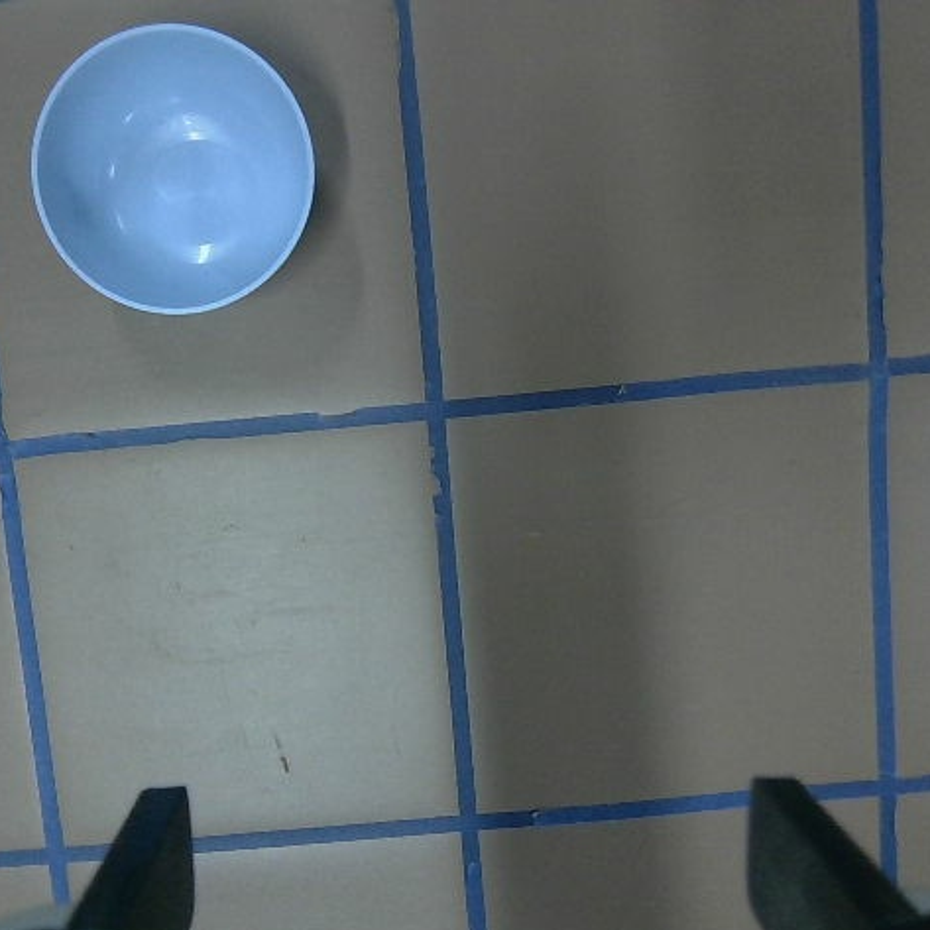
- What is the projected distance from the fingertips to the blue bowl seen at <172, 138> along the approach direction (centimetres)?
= 33.5
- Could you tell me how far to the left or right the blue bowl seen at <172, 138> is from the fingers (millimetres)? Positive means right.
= -129
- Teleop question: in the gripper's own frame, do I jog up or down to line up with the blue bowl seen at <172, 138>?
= up
